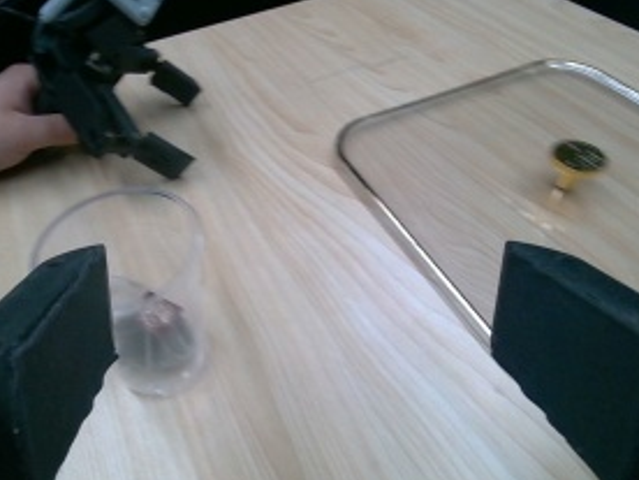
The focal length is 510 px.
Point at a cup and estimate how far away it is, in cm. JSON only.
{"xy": [172, 346], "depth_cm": 24.1}
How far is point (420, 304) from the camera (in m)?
0.286
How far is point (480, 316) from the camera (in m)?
0.276
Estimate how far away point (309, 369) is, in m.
0.264
